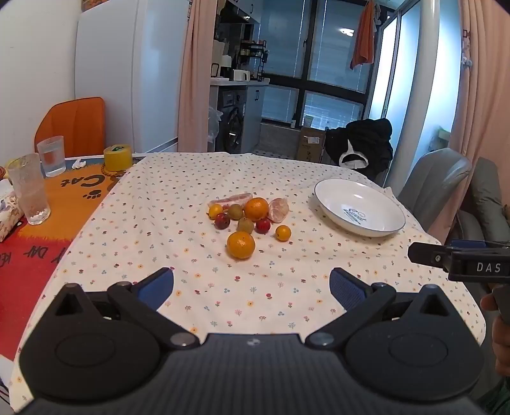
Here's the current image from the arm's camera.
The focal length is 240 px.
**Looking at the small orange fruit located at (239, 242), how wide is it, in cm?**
My estimate is 4.0 centimeters.

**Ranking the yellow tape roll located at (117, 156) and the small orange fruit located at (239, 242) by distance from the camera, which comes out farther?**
The yellow tape roll is further away.

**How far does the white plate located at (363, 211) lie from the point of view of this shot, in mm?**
Close to 498 millimeters.

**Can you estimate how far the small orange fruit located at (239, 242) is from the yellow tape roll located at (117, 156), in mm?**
Around 428 millimeters, point to point.

